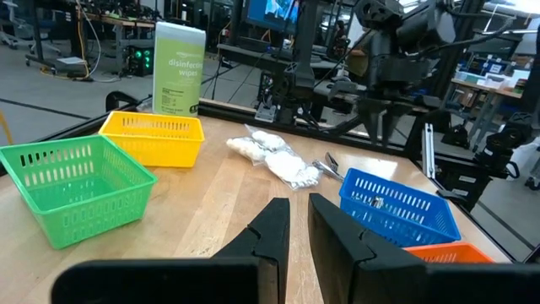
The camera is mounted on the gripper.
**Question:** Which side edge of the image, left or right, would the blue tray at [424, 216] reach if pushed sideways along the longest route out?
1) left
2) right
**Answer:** 1

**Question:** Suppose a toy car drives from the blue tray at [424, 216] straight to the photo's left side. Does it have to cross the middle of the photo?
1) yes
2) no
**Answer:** 1

